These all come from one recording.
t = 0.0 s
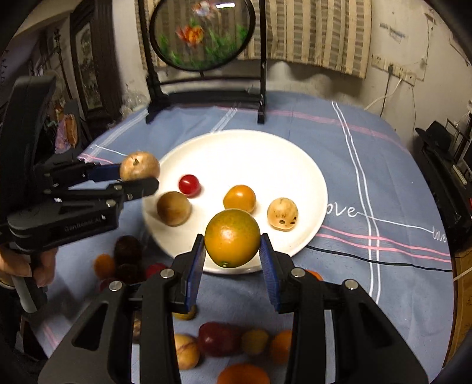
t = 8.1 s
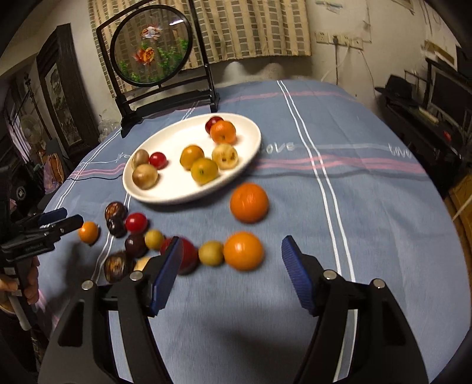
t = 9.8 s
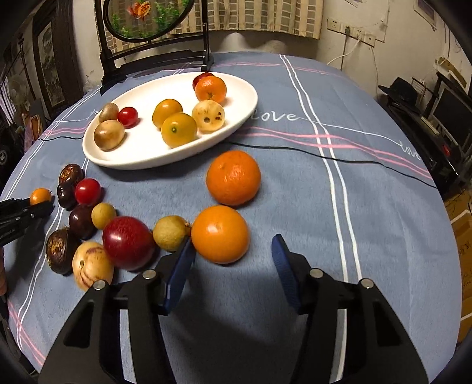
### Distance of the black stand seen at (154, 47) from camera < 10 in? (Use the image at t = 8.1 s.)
No

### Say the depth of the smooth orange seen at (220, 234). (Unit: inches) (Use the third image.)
Relative to the camera, the smooth orange seen at (220, 234) sits at a depth of 4.0 in.

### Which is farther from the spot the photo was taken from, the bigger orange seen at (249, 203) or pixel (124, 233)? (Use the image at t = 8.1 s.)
Given the bigger orange seen at (249, 203) and pixel (124, 233), the farther one from the lens is pixel (124, 233).

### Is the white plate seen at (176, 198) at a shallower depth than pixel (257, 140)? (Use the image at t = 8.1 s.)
Yes

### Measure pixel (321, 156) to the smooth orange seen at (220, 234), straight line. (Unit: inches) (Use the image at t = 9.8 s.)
The 3D distance between pixel (321, 156) and the smooth orange seen at (220, 234) comes to 5.6 in.

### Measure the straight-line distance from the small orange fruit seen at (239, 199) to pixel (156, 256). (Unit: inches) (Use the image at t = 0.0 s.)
A straight line from the small orange fruit seen at (239, 199) to pixel (156, 256) would be 5.0 in long.

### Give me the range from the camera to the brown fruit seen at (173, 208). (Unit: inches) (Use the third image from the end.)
The camera sees the brown fruit seen at (173, 208) at a depth of 8.4 in.

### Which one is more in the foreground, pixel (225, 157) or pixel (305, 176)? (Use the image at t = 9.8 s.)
Of pixel (225, 157) and pixel (305, 176), nearest the camera position is pixel (225, 157).

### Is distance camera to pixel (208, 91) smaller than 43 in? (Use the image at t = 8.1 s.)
Yes

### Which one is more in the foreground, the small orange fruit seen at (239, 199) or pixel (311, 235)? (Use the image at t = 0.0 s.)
Of the two, the small orange fruit seen at (239, 199) and pixel (311, 235), the one nearest the camera is pixel (311, 235).

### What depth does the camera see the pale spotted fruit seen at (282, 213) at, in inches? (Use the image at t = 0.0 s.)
The pale spotted fruit seen at (282, 213) has a depth from the camera of 7.8 in.

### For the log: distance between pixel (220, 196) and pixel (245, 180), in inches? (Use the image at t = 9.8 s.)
Measured point to point, pixel (220, 196) and pixel (245, 180) are 0.9 in apart.

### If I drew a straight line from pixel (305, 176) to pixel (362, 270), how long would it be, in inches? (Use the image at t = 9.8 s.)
The estimated distance from pixel (362, 270) to pixel (305, 176) is 4.0 in.

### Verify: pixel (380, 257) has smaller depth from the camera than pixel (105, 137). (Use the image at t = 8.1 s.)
Yes

